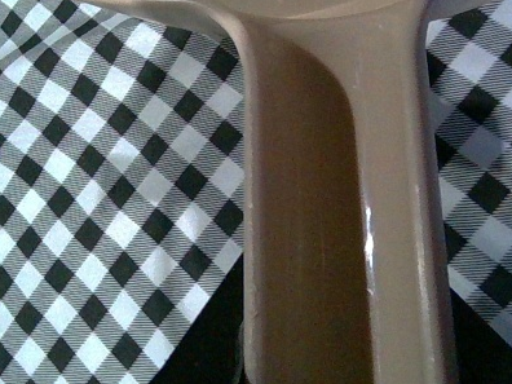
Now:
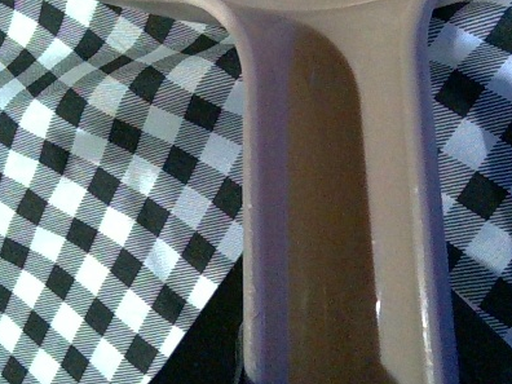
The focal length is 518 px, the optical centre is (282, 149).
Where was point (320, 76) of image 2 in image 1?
moved
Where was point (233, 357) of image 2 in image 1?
on the gripper
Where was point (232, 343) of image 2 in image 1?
on the gripper
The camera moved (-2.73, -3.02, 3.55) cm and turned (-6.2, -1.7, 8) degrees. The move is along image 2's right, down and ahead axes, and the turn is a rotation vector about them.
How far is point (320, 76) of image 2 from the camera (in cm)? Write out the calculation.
In image 1: it moved, so can't triangulate
Depth ~ 9.7 cm
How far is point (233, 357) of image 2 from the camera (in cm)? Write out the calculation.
In image 1: it moves with the camera, so can't triangulate
Depth ~ 7.3 cm
